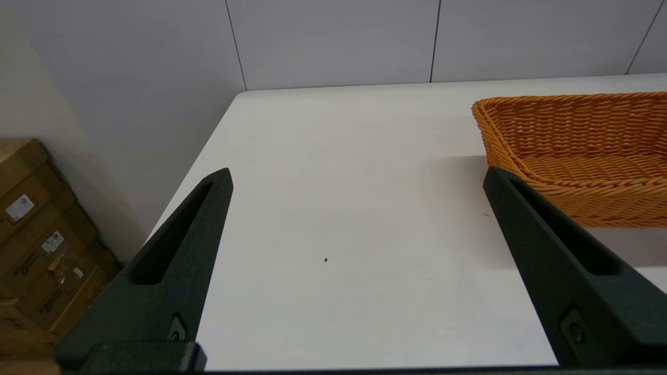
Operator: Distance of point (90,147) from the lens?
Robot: Around 0.886 metres.
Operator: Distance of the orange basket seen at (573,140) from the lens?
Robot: Around 0.458 metres.
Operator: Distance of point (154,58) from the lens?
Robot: Around 0.698 metres.
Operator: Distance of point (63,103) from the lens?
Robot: Around 0.800 metres.
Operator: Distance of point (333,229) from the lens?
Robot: Around 0.402 metres.
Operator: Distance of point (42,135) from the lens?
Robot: Around 0.866 metres.
